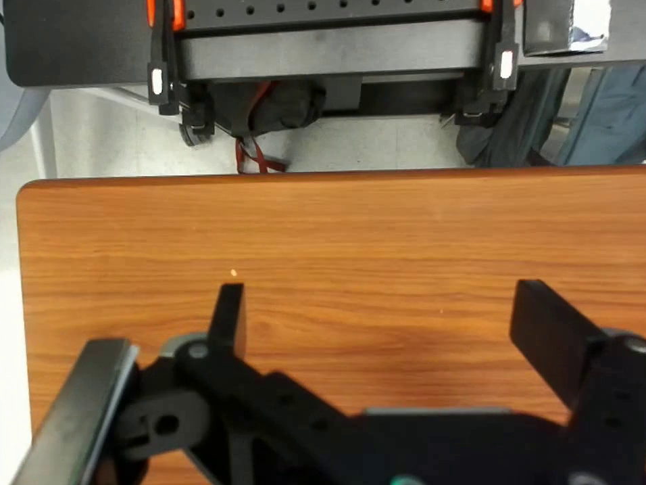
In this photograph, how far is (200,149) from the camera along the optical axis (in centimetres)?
120.3

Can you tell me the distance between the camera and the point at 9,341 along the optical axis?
4.144 ft

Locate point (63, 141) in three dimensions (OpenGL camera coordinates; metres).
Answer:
(-0.655, 0.256, -1.220)

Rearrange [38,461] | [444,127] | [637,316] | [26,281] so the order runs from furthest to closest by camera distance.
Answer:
[444,127] > [26,281] > [637,316] > [38,461]

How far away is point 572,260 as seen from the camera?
0.39m

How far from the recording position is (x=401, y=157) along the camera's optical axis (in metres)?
1.17

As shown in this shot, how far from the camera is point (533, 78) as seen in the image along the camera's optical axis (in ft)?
2.41

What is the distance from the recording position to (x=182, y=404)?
104 mm

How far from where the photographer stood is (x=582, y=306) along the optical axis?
15.33 inches

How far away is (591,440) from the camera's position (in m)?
0.08

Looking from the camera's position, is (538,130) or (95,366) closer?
(95,366)

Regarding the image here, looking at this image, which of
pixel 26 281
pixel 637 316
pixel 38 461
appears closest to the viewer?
pixel 38 461

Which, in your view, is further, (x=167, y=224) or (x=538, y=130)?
(x=538, y=130)

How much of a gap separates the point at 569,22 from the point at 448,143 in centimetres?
79.2

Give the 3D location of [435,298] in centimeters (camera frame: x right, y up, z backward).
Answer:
(8.8, -4.4, -39.6)

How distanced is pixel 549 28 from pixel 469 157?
26.97 inches

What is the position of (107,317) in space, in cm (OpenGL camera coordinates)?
(-18.5, -6.4, -41.6)

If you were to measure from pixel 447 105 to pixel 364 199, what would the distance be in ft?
2.73

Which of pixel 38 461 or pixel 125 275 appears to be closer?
pixel 38 461

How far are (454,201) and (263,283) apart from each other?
16.4 centimetres

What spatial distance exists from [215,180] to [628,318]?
13.25 inches

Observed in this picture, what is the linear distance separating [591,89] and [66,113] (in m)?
1.14

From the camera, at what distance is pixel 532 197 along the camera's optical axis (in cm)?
38.4
